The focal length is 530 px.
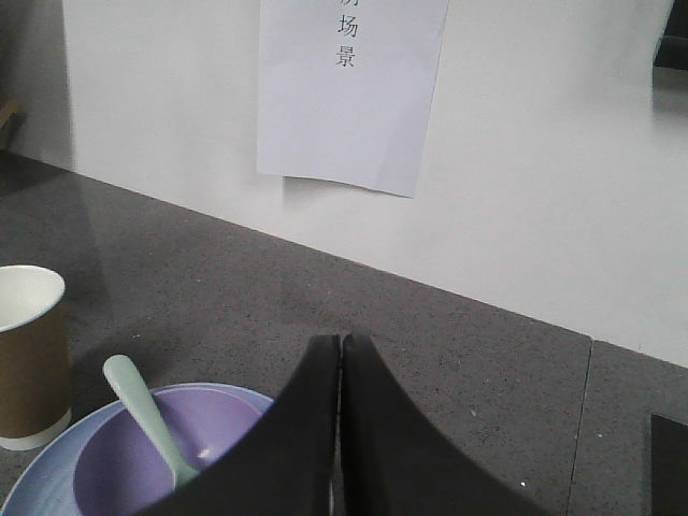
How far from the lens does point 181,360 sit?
531 millimetres

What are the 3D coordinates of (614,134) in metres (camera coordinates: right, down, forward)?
(0.263, -0.102, 0.527)

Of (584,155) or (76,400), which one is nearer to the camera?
(76,400)

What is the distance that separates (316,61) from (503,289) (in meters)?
0.345

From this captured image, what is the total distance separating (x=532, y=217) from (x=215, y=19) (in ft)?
1.513

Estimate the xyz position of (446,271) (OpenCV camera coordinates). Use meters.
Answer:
(0.128, 0.040, 0.670)

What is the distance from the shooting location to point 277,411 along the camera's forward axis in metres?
0.085

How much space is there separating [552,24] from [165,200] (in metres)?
0.608

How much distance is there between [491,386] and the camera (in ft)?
1.733

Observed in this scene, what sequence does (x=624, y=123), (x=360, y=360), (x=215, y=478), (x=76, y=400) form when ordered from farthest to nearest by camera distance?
(x=624, y=123) → (x=76, y=400) → (x=360, y=360) → (x=215, y=478)

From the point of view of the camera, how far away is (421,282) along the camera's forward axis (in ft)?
2.267

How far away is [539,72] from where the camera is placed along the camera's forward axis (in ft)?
1.762

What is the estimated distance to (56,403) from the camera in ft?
1.402

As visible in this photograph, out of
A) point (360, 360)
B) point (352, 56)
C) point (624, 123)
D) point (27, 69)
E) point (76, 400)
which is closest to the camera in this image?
point (360, 360)

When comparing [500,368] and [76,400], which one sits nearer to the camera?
[76,400]

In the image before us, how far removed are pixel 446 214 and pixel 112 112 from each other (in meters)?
0.545

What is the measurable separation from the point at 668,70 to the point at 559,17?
0.108 meters

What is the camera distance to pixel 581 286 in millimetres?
599

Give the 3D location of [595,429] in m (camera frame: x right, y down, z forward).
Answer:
(0.226, 0.172, 0.488)

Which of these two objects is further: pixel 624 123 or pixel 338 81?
pixel 338 81

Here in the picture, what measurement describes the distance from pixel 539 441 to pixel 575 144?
29.0 cm

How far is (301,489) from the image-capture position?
0.063 m

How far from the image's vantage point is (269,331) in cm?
58.0
